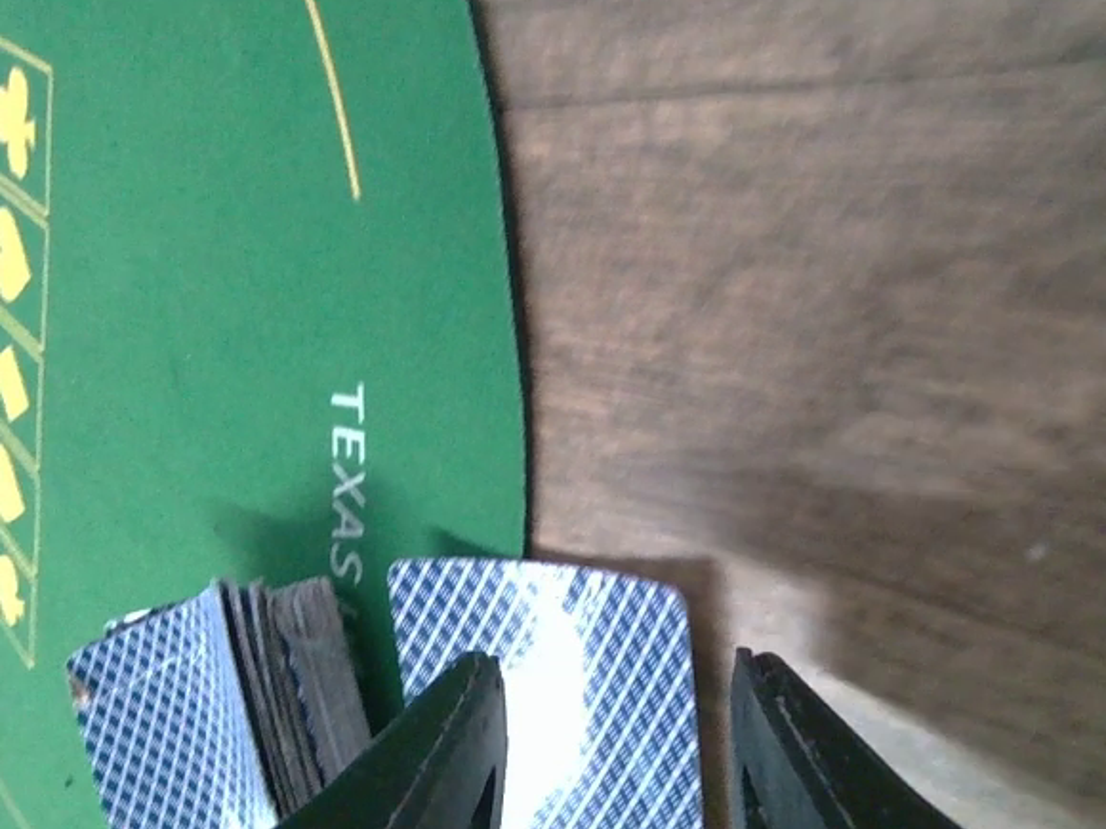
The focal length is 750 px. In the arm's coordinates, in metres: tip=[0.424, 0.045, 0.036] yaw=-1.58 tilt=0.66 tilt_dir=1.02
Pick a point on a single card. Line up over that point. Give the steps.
Single card: pixel (574, 677)
Spot straight below the gripper: (688, 647)
Gap right in the picture ≈ -0.020 m
Gap up in the picture ≈ -0.009 m
Picture right, in the arm's axes = (cos(yaw), sin(yaw)) = (cos(-1.58), sin(-1.58)) = (-0.009, -1.000)
Picture up, in the arm's axes = (-sin(yaw), cos(yaw)) = (1.000, -0.009)
Move = gap right × picture right + gap up × picture up = -0.020 × (-0.009, -1.000) + (-0.009) × (1.000, -0.009) = (-0.009, 0.020) m
New position = tip + move = (0.424, 0.045) + (-0.009, 0.020) = (0.415, 0.065) m
Length of the move = √((-0.009)² + 0.020²) = 0.022 m
Already lined up (within 0.02 m)? 0.022 ≥ 0.02, so no
